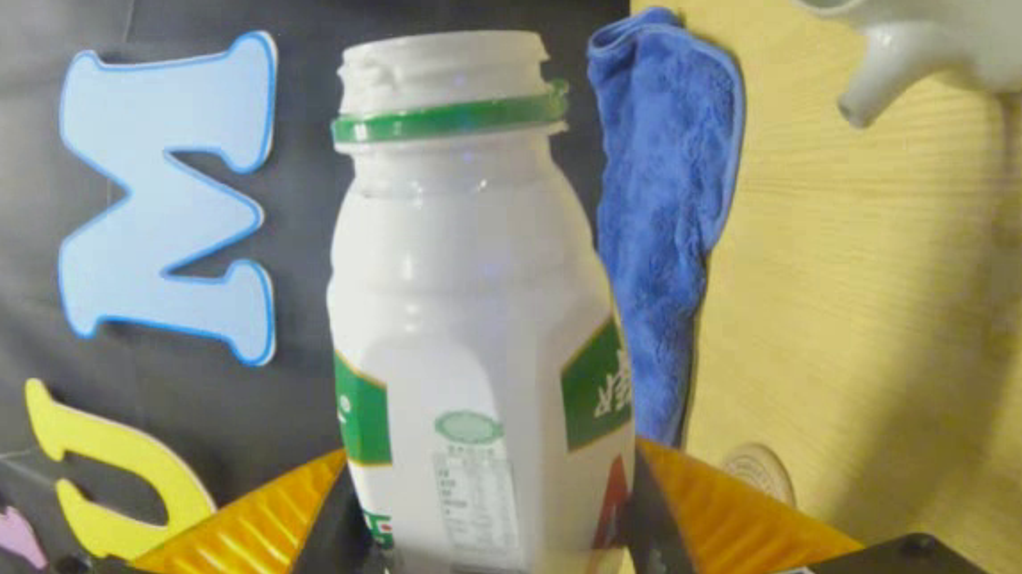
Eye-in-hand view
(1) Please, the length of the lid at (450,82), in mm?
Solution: 31
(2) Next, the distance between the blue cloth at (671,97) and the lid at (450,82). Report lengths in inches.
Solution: 13.3
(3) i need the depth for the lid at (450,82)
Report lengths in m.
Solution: 0.082
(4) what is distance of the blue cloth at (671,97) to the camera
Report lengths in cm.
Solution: 38.3
